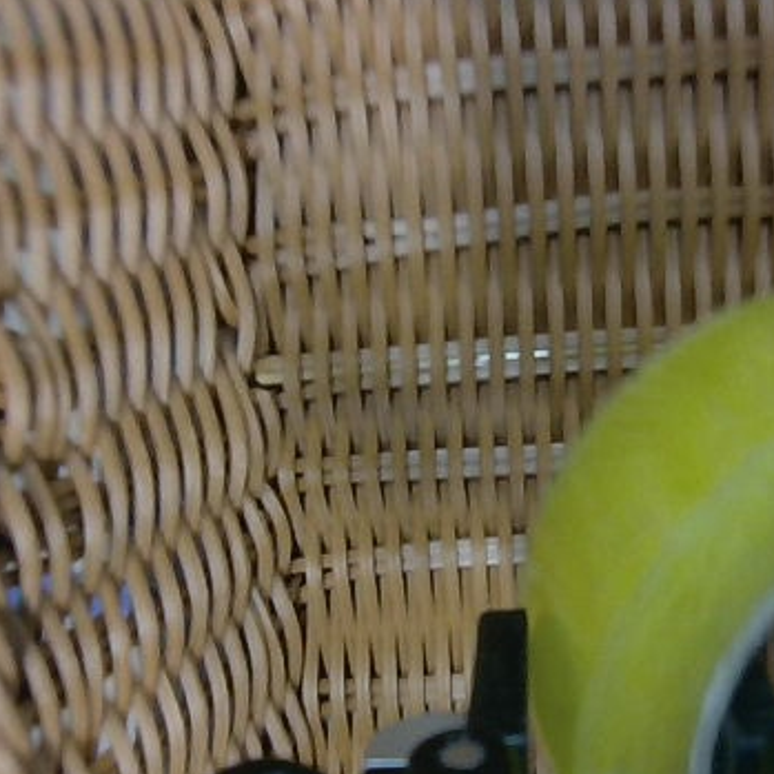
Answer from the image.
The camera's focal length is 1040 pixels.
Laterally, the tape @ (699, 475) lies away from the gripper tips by 1.1 cm to the right.
